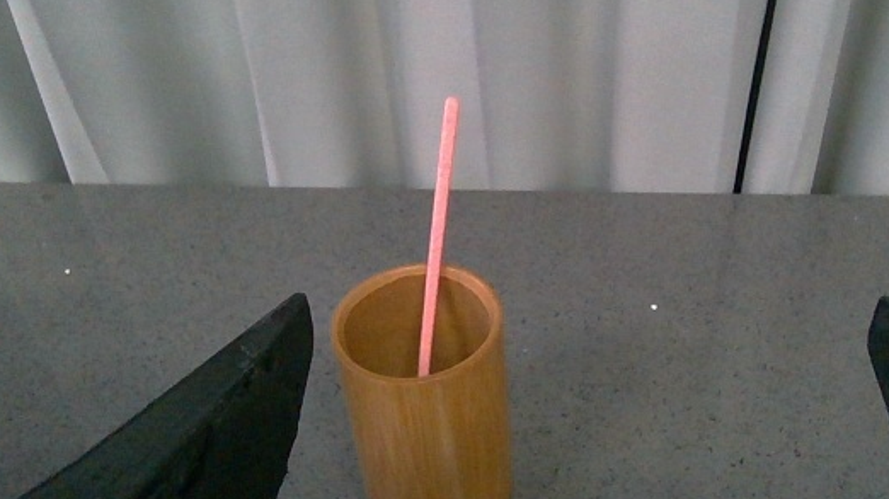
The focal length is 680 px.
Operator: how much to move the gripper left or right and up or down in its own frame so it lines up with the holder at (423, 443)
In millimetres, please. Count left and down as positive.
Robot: +52, +191
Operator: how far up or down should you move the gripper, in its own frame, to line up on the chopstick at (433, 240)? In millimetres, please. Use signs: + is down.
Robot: +138
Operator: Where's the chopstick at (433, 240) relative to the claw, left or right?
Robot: left
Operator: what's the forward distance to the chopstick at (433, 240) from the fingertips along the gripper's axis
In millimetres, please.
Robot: 202
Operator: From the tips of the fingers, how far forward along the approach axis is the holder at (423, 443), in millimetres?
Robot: 122
